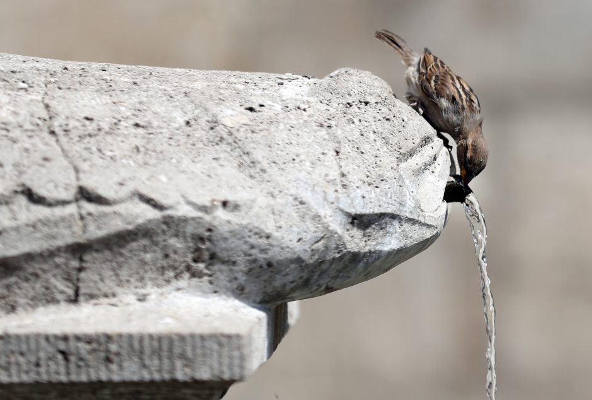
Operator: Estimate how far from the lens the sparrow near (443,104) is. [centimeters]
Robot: 92.4 cm
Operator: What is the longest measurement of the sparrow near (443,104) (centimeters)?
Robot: 14.0 cm
